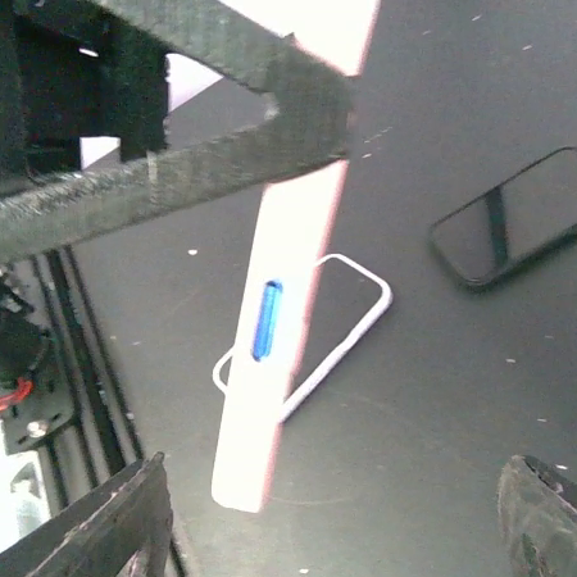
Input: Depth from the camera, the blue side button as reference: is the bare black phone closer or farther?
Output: Farther
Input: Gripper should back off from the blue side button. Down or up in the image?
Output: Down
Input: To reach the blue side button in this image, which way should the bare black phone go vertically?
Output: Down
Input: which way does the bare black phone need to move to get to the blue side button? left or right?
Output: Left
